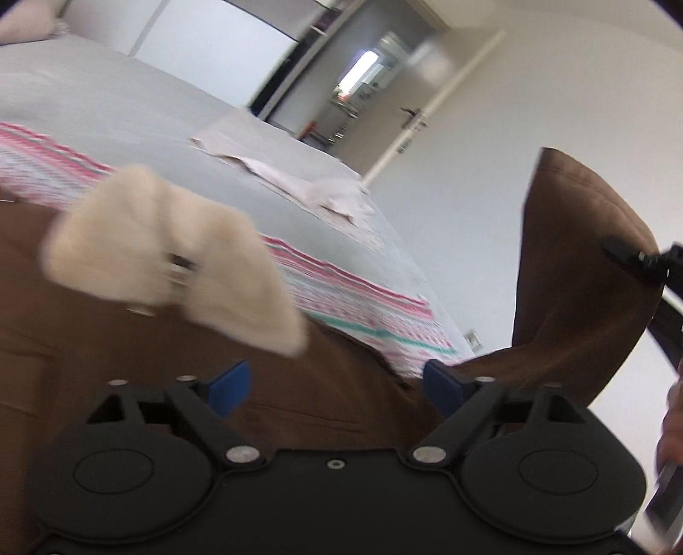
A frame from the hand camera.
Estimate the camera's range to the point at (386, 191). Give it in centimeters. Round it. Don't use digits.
two hundred two centimetres
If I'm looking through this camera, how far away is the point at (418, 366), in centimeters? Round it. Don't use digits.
fifty-one centimetres
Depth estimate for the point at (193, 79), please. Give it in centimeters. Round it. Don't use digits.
one hundred forty-seven centimetres
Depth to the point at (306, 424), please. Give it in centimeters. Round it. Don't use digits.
twenty-six centimetres
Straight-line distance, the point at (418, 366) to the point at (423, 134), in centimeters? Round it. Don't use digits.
one hundred eighty-four centimetres
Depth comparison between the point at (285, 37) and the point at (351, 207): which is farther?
the point at (285, 37)
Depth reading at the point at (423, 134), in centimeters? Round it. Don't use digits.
one hundred eighty-eight centimetres
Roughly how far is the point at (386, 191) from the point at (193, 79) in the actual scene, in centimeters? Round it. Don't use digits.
one hundred forty-six centimetres
